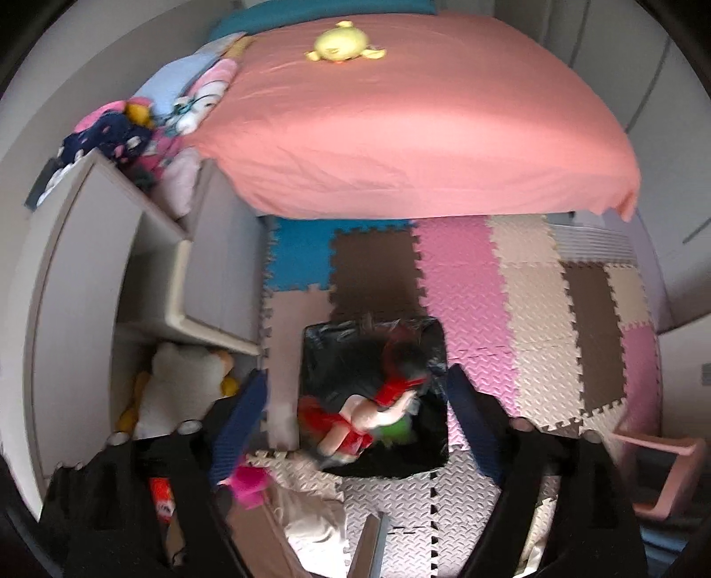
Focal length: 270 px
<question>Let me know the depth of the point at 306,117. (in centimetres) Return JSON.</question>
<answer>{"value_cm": 56.4}</answer>
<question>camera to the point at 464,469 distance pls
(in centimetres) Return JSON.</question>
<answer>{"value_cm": 65.5}</answer>
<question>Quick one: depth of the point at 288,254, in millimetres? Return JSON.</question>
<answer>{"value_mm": 962}</answer>
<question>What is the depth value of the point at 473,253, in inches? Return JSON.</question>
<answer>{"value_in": 34.0}</answer>
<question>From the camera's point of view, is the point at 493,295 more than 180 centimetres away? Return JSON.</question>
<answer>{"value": false}</answer>
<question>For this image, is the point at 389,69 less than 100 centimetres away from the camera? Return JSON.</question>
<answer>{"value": true}</answer>
